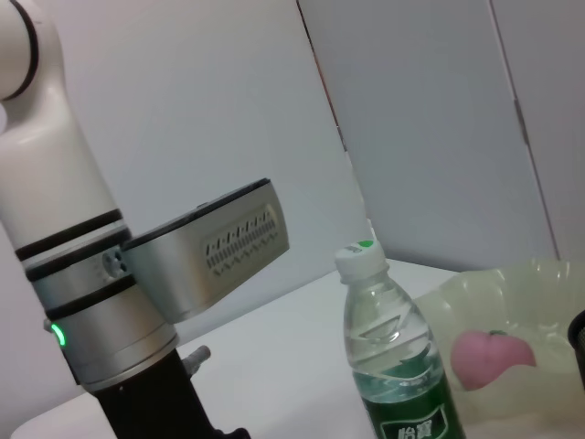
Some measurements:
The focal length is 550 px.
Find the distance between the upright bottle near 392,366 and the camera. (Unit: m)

Looks like 0.352 m.

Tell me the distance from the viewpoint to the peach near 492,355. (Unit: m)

Looks like 0.442 m.

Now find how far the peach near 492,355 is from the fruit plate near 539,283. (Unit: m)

~0.141 m

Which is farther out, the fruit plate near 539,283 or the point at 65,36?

The point at 65,36 is the more distant one.

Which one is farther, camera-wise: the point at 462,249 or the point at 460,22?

I think the point at 462,249.

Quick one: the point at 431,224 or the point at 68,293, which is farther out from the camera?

The point at 431,224, by depth.

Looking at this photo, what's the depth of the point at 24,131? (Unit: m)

About 0.307 m.

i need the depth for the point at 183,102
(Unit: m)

I'd say 0.837 m.

